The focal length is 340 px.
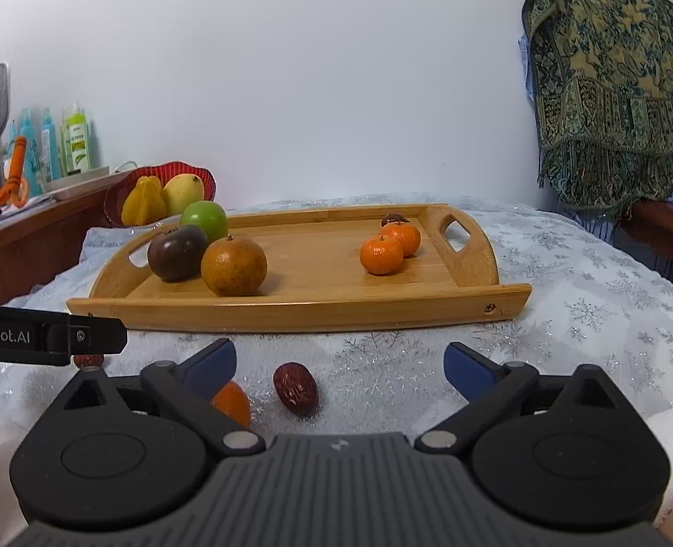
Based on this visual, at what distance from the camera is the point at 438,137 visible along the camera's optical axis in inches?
26.73

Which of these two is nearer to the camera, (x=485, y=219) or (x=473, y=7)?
(x=485, y=219)

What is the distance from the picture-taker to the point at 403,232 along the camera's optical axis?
12.17 inches

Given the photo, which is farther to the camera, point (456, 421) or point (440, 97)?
point (440, 97)

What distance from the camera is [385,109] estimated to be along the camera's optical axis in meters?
0.66

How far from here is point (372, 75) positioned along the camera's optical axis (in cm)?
63.6

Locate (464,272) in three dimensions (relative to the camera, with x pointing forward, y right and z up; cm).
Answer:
(26.3, 10.4, 0.1)

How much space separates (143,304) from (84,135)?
0.67 metres

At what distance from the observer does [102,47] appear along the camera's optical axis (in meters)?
0.61

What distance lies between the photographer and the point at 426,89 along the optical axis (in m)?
0.64

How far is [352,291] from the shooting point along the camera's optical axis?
0.877ft

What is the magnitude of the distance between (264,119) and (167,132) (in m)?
0.26

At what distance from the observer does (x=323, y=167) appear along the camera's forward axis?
28.51 inches

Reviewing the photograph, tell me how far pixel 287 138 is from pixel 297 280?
51.4cm

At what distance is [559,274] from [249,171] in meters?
0.66

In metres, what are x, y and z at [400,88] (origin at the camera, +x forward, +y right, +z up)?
(0.643, 0.137, 0.396)

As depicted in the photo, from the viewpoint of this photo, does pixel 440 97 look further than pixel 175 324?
Yes
